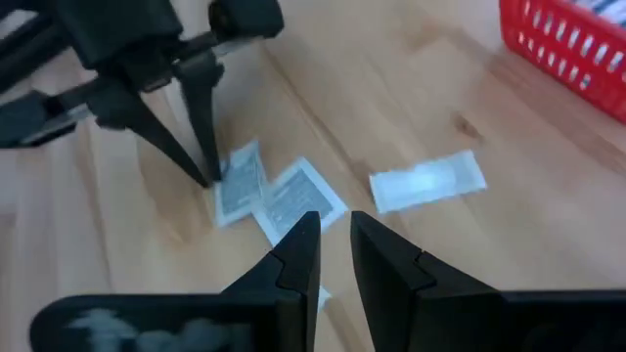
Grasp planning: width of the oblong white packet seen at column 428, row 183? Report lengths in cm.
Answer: 2.4
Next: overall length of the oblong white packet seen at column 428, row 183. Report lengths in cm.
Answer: 6.3
